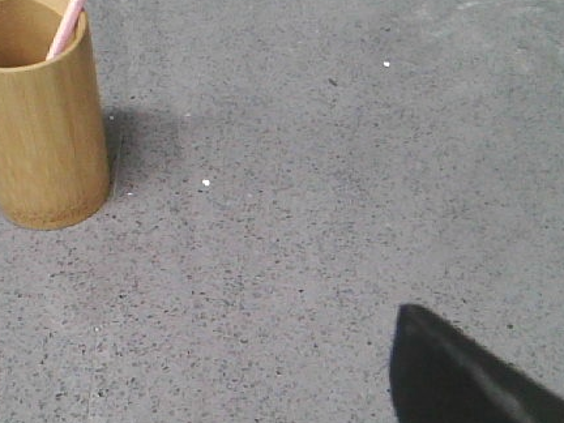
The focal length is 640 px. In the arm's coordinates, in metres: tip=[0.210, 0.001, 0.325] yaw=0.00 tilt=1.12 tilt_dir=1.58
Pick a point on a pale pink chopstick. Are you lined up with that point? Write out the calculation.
Pale pink chopstick: at (77, 0)
Where the gripper would land if lowered straight down: below the picture
Offset right in the picture: about -0.064 m
Offset up in the picture: about 0.256 m
Picture right, in the arm's axes = (cos(yaw), sin(yaw)) = (cos(0.00), sin(0.00)) = (1.000, 0.000)
Picture up, in the arm's axes = (-sin(yaw), cos(yaw)) = (0.000, 1.000)
Move = offset right * picture right + offset up * picture up = -0.064 * (1.000, 0.000) + 0.256 * (0.000, 1.000) = (-0.064, 0.256) m
Target = tip + move = (0.210, 0.001) + (-0.064, 0.256) = (0.146, 0.257) m
Distance to move = sqrt((-0.064)^2 + 0.256^2) = 0.264 m
Lined up (within 0.02 m)? 0.264 >= 0.02, so no
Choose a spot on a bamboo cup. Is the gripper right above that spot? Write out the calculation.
Bamboo cup: at (33, 109)
Where the gripper would land if lowered straight down: below the picture
Offset right in the picture: about -0.087 m
Offset up in the picture: about 0.202 m
Picture right, in the arm's axes = (cos(yaw), sin(yaw)) = (cos(0.00), sin(0.00)) = (1.000, 0.000)
Picture up, in the arm's axes = (-sin(yaw), cos(yaw)) = (0.000, 1.000)
Move = offset right * picture right + offset up * picture up = -0.087 * (1.000, 0.000) + 0.202 * (0.000, 1.000) = (-0.087, 0.202) m
Target = tip + move = (0.210, 0.001) + (-0.087, 0.202) = (0.123, 0.203) m
Distance to move = sqrt((-0.087)^2 + 0.202^2) = 0.220 m
Lined up (within 0.02 m)? 0.220 >= 0.02, so no
